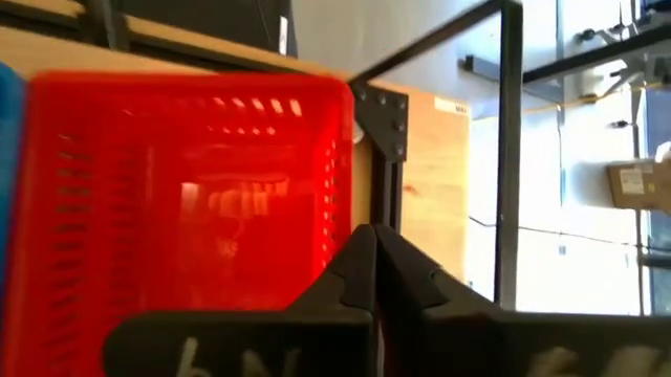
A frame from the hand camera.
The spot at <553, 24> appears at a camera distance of 1.7m.
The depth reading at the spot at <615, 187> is 1.8m.
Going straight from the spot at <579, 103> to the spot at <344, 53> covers 1.4m.
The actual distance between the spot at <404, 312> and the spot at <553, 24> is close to 2.2m.
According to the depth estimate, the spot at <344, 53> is 1.1m from the camera.
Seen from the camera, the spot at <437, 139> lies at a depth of 0.3m.
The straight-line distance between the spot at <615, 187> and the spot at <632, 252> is 0.5m.
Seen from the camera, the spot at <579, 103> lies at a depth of 1.8m.
